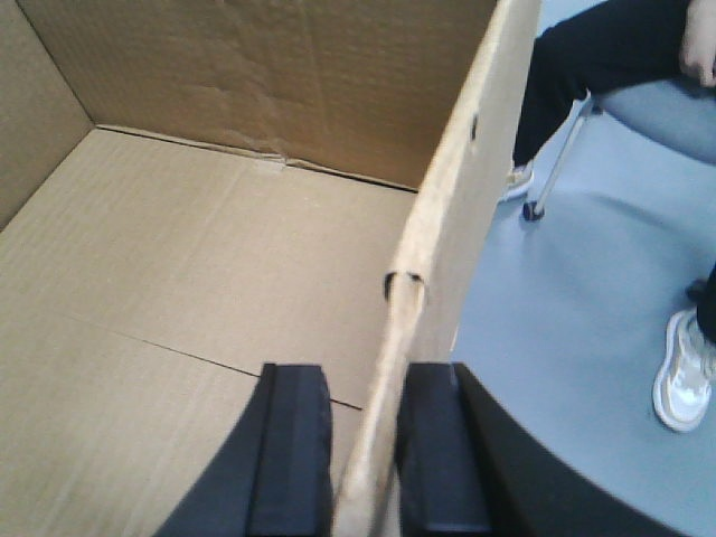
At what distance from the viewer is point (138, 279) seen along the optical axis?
1.093ft

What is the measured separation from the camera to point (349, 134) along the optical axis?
33.8cm

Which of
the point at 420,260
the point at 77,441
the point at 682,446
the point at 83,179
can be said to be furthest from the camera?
the point at 682,446

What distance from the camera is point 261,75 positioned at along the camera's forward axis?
32.5cm

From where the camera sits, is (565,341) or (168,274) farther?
(565,341)

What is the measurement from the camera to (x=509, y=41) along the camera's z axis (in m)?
0.170

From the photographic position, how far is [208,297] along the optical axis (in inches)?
12.48

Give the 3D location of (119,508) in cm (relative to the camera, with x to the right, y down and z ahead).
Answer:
(-11.6, 12.6, 27.1)

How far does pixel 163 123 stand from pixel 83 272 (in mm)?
123

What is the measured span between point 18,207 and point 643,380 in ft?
3.654

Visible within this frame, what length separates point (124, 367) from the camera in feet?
0.987

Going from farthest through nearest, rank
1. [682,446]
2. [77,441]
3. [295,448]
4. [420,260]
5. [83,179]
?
[682,446], [83,179], [77,441], [420,260], [295,448]

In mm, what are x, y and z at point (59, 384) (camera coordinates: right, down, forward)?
(-164, 74, 306)

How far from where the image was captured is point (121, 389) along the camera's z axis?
0.293 m

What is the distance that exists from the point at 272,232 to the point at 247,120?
0.082m

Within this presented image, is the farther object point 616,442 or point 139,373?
point 616,442

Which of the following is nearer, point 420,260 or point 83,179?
point 420,260

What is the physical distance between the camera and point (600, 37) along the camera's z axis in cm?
95.0

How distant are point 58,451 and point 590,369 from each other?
1.051 m

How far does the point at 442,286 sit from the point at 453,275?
0.025 meters

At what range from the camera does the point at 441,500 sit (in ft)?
0.251

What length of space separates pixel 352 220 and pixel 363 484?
0.888ft

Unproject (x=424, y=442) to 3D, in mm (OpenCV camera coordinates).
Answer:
(10, 30, 87)
